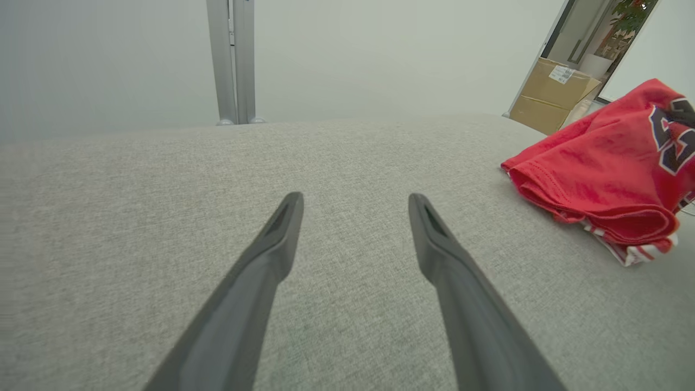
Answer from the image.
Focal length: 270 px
1. Guess how far the spot at (208, 96) is from the lens.
Options: 33.4 centimetres | 52.4 centimetres
52.4 centimetres
2. Guess how far the spot at (64, 185) is from the lens.
Options: 17.6 centimetres | 10.7 centimetres | 29.0 centimetres | 47.7 centimetres
17.6 centimetres
3. Guess how far the spot at (284, 346) is from the lens.
Options: 6.1 centimetres | 8.6 centimetres | 12.2 centimetres
12.2 centimetres
